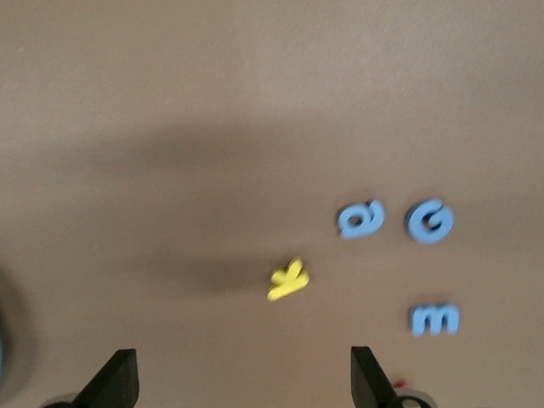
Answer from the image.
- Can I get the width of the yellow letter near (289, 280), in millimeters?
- Roughly 22 mm.
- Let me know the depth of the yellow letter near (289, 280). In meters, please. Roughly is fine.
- Roughly 0.28 m.
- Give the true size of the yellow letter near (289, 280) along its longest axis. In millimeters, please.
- Roughly 32 mm.
